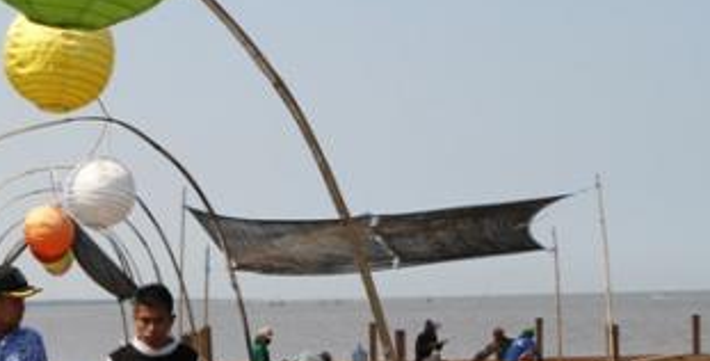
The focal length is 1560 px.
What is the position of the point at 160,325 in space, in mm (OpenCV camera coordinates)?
(-690, 515, 5588)

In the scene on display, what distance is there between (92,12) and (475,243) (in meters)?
12.3

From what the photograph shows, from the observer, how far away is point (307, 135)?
5.37m

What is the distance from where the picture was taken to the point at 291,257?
1592cm

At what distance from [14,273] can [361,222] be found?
34.6 ft

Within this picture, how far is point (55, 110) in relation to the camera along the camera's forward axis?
25.6ft

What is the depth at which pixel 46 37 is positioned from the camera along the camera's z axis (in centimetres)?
745

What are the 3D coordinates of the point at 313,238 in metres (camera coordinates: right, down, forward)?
(-0.41, 0.57, 15.49)

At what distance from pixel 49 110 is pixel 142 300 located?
2.55 metres

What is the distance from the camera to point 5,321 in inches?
197

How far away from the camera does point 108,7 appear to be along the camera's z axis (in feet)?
13.0

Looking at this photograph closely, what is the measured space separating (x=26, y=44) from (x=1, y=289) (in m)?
2.77

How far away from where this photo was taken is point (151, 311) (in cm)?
554

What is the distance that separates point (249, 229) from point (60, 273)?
2.07m

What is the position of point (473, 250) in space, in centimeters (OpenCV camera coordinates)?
(123, 72, 1618)

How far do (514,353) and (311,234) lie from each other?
4758 millimetres

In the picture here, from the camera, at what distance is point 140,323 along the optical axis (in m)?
5.62

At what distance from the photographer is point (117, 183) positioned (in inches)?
427
